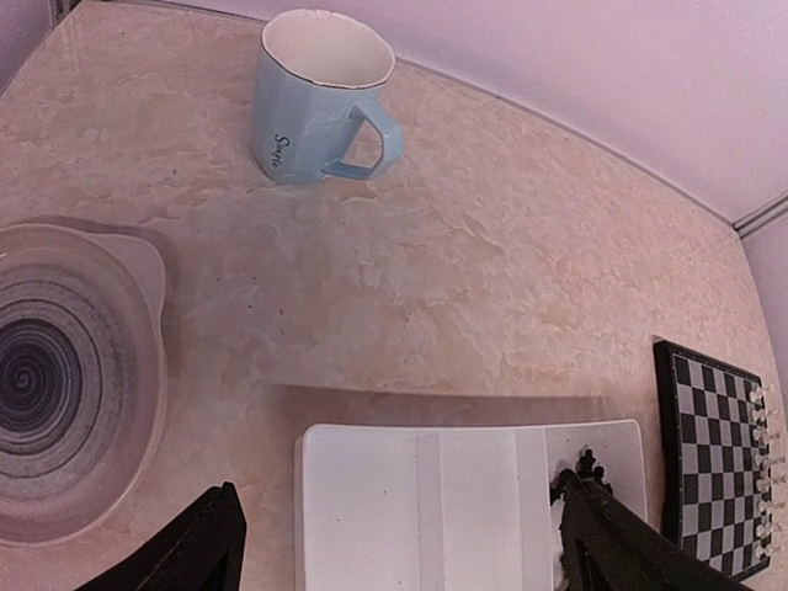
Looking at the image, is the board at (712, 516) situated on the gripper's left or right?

Right.

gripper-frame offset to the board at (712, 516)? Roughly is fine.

Right by 13 in; down by 11 in; forward by 5 in.

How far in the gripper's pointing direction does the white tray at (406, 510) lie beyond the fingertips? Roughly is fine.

4 in.

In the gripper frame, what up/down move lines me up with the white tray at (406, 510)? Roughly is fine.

Down by 6 in.

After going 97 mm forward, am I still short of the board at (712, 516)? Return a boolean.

True

